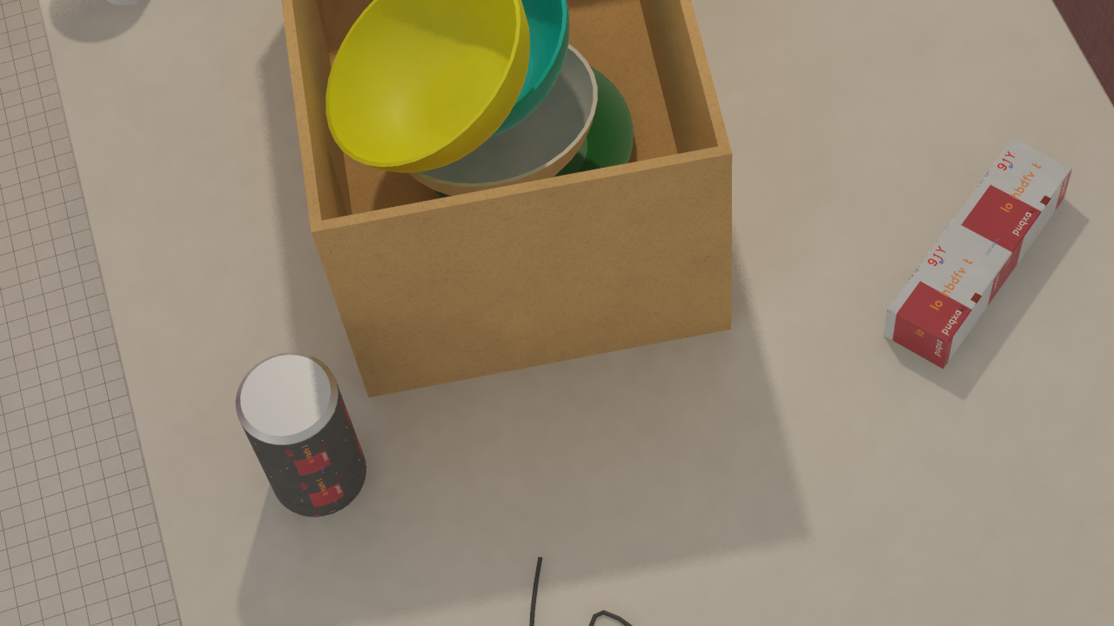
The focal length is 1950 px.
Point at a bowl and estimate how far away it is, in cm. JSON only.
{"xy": [426, 80], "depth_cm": 134.1}
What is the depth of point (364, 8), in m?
1.542
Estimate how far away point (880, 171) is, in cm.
143.3
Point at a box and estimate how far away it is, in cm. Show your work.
Pixel: (976, 253)
Edge pixels: (907, 349), (1045, 155)
Size in the image = sqrt((1045 - 907)^2 + (349 - 155)^2) = 238 px
Real size ≈ 17.4 cm
Distance = focal length * real size / size in the image = 1950 * 17.4 / 238 = 142.6 cm
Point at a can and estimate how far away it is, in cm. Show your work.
Pixel: (302, 434)
Edge pixels: (256, 456), (347, 413)
Size in the image = sqrt((347 - 256)^2 + (456 - 413)^2) = 101 px
Real size ≈ 6.4 cm
Distance = focal length * real size / size in the image = 1950 * 6.4 / 101 = 123.6 cm
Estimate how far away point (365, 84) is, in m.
1.337
